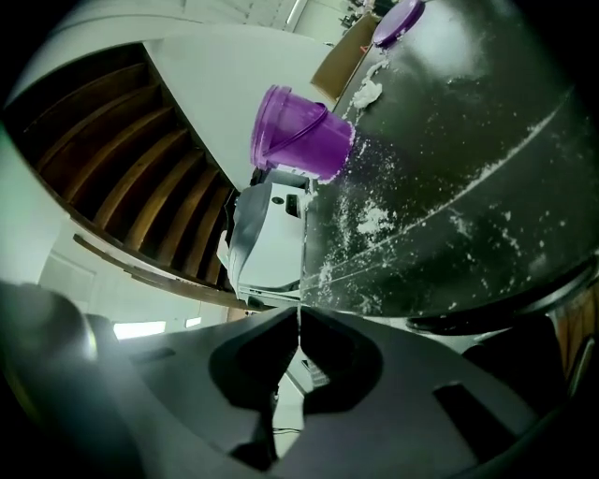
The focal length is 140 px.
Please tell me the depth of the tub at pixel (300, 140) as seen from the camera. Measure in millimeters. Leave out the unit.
197
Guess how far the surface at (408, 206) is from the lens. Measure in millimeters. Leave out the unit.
105
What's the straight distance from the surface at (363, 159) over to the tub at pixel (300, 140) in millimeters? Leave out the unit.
101
